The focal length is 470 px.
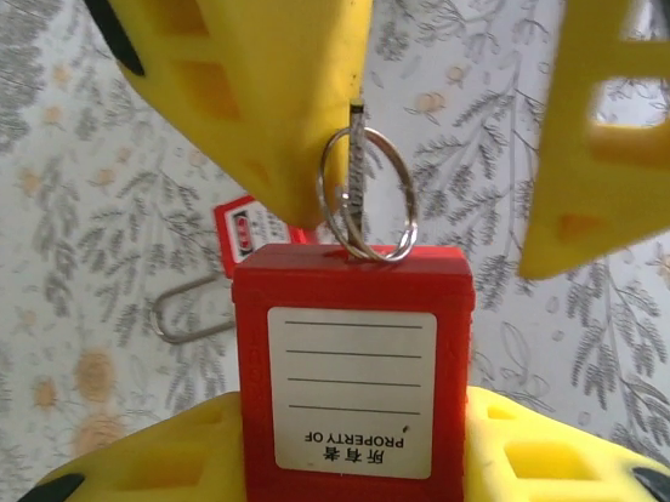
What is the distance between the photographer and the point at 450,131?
22.8cm

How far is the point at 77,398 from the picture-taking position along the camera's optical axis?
0.278 m

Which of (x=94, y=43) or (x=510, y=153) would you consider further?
(x=94, y=43)

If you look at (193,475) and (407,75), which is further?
(407,75)

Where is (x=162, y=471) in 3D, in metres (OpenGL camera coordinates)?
(-0.027, -0.034, -0.074)

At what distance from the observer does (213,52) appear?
0.064 metres

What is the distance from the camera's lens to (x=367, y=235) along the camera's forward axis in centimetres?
23.4

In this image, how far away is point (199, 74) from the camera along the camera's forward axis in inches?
2.87

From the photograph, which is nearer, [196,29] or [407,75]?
[196,29]

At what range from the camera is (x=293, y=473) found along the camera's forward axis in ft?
0.266

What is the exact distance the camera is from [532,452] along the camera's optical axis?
0.233 feet

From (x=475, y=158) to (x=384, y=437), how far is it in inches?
6.82

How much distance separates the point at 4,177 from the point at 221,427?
0.333 metres

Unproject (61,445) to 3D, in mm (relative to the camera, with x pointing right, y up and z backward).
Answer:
(-158, -112, -276)

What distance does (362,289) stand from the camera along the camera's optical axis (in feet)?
0.237

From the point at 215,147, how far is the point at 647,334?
192 millimetres

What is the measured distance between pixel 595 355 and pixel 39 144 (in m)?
0.351
